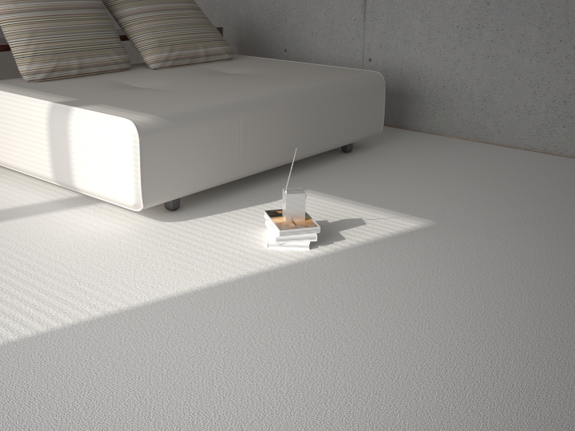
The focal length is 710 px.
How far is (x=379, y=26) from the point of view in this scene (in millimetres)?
5365

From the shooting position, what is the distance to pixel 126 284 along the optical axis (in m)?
2.79

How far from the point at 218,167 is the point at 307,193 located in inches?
21.8

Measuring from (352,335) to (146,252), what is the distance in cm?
108

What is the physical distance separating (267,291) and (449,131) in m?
2.94

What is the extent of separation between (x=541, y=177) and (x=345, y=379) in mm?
2567

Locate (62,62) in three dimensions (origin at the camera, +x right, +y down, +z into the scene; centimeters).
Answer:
(-135, -92, 422)

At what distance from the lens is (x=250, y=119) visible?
12.3ft

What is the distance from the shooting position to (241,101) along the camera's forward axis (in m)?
3.73

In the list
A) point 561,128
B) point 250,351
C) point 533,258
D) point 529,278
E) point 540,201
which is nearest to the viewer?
point 250,351

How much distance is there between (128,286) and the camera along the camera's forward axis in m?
2.78

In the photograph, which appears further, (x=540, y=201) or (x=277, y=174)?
(x=277, y=174)

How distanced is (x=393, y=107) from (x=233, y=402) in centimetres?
380

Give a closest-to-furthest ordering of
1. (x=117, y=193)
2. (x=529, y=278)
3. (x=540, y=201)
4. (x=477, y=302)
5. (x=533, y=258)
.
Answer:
(x=477, y=302) → (x=529, y=278) → (x=533, y=258) → (x=117, y=193) → (x=540, y=201)

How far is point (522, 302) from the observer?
2.69 meters

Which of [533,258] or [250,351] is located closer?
[250,351]

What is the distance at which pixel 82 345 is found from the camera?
2.35m

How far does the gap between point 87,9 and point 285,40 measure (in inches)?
78.3

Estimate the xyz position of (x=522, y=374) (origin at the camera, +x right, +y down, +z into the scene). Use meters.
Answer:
(0.73, 0.49, 2.23)

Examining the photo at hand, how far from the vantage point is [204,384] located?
216cm

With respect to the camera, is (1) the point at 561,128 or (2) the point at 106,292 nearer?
(2) the point at 106,292

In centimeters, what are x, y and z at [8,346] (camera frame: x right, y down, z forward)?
(-91, 42, 234)

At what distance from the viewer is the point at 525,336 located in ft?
8.03
